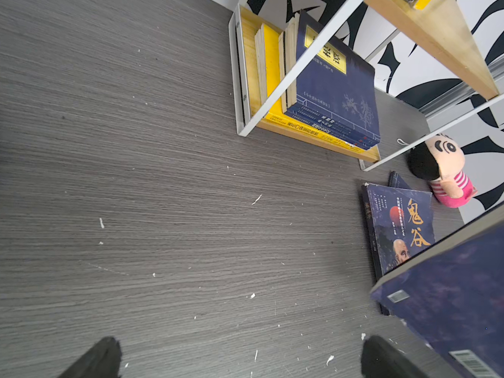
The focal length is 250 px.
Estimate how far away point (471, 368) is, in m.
0.278
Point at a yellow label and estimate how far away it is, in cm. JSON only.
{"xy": [329, 53], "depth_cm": 38.2}
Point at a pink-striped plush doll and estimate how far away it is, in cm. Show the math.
Location: (435, 157)
Edges: (420, 143), (471, 197)
Size in the image = sqrt((471 - 420)^2 + (197 - 143)^2) = 74 px
Actual size ≈ 17.1 cm
Distance = focal length * actual size / size in the image = 250 * 17.1 / 74 = 57.8 cm
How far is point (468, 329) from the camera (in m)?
0.254
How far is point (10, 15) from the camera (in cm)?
25.4
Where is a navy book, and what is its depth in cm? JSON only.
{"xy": [397, 210], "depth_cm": 46.8}
